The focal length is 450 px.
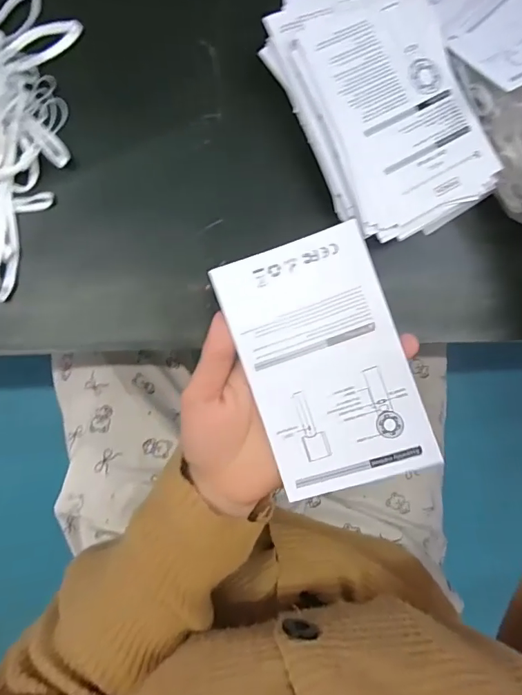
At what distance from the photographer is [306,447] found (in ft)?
0.859

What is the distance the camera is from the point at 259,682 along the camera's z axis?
256 millimetres

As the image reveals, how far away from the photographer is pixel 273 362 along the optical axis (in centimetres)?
26.7

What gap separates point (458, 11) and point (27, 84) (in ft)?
1.034

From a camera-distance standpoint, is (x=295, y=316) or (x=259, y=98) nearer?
(x=295, y=316)

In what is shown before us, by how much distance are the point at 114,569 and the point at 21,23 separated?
379 millimetres

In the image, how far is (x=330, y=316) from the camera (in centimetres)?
25.7

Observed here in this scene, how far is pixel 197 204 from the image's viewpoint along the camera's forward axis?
0.391 metres

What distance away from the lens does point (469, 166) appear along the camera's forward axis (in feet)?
0.992

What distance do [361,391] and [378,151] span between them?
16.6 cm

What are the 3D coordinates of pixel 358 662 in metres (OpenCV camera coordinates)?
(0.054, 0.173, 0.256)

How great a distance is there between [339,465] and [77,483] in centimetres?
30.5

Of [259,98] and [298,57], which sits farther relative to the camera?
[259,98]

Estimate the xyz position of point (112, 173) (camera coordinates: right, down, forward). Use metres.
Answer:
(-0.111, -0.132, 0.344)

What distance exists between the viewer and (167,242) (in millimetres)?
385

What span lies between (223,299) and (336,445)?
0.105 m

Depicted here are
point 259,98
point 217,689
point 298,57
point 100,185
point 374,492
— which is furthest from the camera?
point 374,492

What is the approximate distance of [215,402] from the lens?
26.8 centimetres

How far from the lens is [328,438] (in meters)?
0.257

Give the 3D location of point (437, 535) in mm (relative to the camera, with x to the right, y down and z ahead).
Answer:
(197, 208, 503)

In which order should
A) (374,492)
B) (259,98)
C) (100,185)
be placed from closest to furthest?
(100,185), (259,98), (374,492)

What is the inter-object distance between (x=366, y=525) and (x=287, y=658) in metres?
0.228

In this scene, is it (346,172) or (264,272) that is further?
(346,172)
